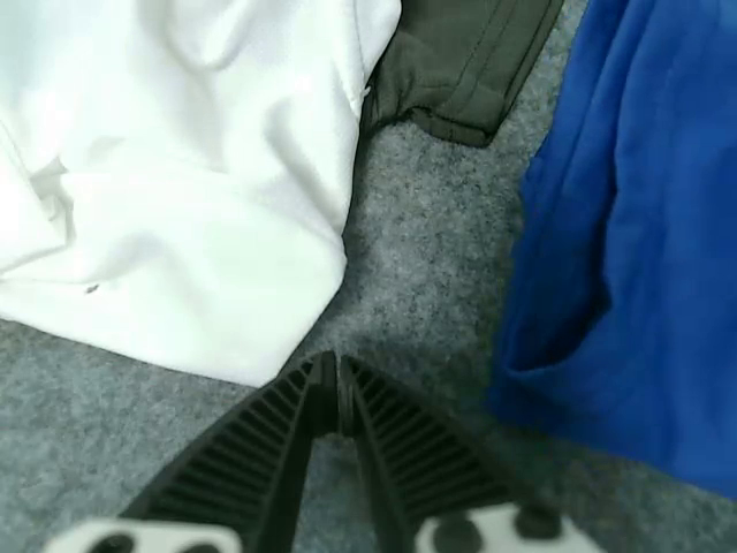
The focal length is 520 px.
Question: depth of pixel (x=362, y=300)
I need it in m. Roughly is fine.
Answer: 0.16

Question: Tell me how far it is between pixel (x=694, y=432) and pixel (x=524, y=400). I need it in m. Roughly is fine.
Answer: 0.05

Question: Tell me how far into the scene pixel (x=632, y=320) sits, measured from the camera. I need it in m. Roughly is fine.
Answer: 0.15

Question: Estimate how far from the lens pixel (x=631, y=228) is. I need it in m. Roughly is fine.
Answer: 0.16

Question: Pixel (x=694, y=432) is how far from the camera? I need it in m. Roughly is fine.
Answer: 0.15

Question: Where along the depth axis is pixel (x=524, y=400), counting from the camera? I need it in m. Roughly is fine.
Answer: 0.15

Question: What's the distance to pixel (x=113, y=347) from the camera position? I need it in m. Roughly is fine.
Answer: 0.14

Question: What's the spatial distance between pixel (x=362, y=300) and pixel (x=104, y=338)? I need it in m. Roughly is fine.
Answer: 0.07

